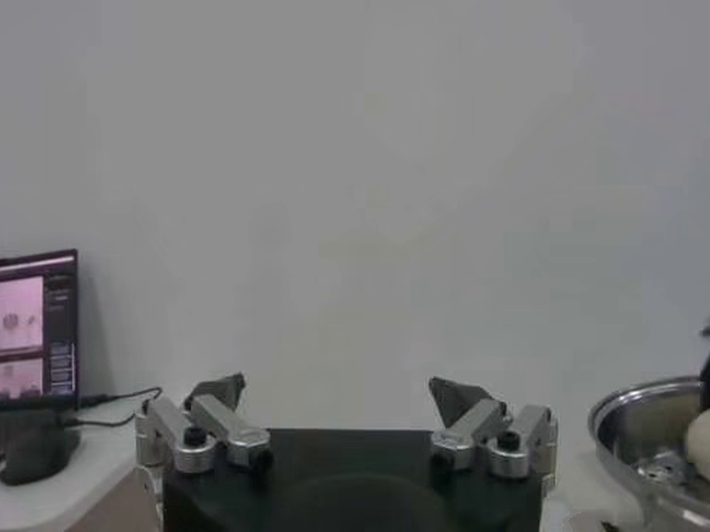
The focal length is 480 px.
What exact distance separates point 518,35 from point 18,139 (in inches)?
31.00

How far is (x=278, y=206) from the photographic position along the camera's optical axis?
707 millimetres

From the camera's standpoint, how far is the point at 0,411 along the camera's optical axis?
0.689 m

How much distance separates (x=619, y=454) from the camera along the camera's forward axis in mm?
482

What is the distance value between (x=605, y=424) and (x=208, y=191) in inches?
23.11

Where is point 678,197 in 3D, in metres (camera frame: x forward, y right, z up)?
(0.655, 0.425, 0.091)

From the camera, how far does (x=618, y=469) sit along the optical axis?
0.372 metres

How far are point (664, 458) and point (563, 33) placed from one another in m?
0.533

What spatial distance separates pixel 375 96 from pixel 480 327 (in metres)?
0.362

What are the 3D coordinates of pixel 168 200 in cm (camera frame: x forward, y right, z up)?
(72.2, -29.2, 10.3)

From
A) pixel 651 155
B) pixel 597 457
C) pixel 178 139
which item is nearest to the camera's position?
pixel 597 457

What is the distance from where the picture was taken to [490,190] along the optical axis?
0.678m

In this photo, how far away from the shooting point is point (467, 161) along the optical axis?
2.228ft

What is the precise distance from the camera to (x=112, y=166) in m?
0.728

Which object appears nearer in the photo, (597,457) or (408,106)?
(597,457)

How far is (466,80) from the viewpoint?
674 millimetres

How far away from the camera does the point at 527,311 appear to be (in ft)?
2.235

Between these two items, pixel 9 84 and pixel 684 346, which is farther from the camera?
pixel 9 84

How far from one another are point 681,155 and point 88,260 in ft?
2.867

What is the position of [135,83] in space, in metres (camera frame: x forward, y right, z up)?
(0.717, -0.344, 0.286)

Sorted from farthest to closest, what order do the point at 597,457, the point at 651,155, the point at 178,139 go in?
the point at 178,139 → the point at 651,155 → the point at 597,457

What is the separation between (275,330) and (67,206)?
15.68 inches
